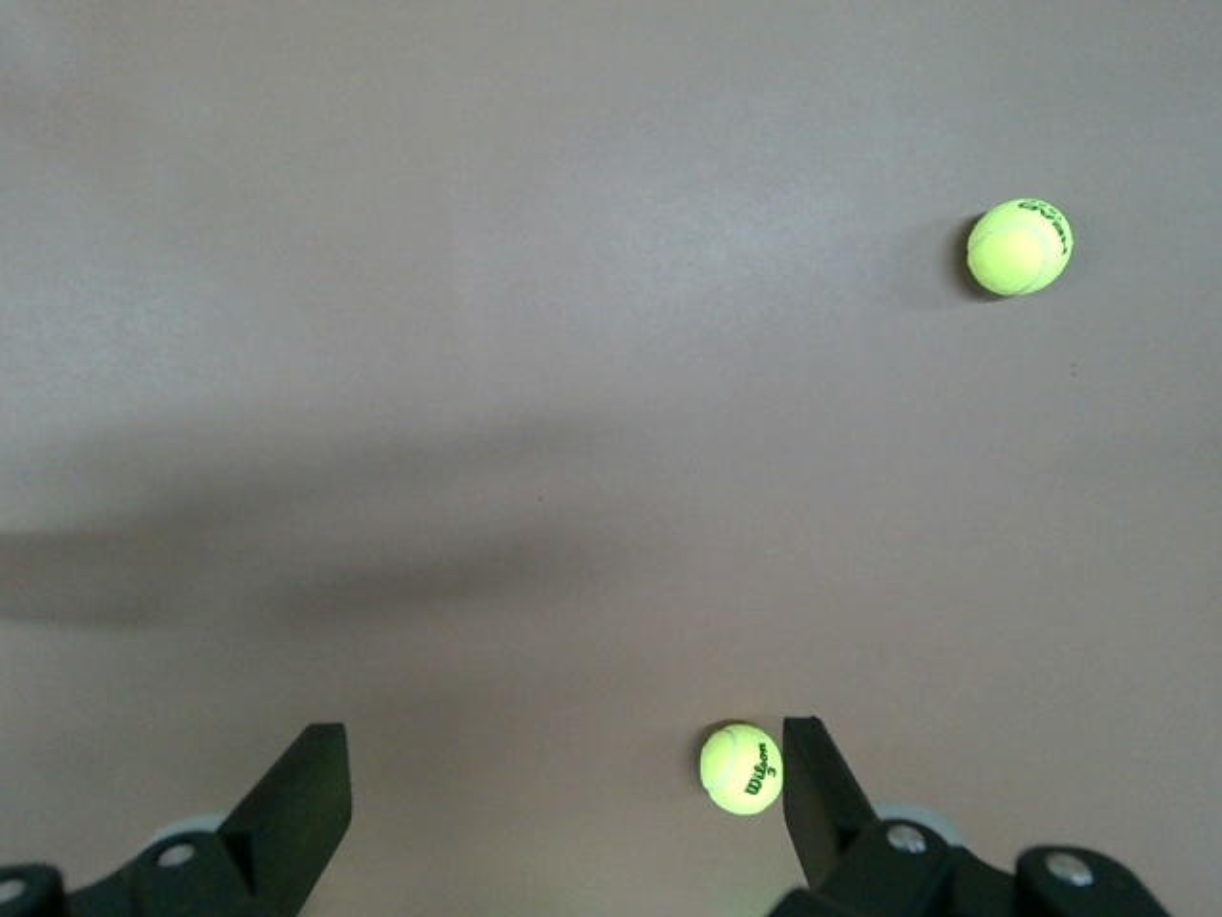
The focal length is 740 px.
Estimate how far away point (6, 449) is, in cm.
58.2
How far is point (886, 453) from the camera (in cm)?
58.3
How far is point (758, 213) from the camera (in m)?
0.547
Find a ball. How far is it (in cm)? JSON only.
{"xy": [1020, 247], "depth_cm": 50.2}
